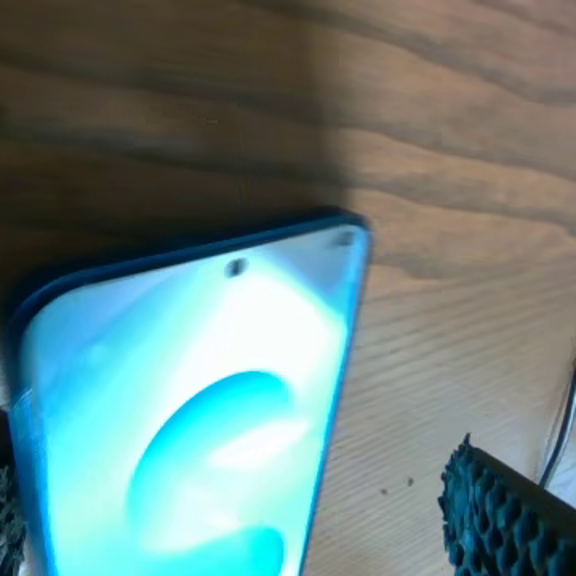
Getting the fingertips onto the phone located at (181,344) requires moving 0.9 centimeters to the left, 2.4 centimeters up and 0.5 centimeters forward.
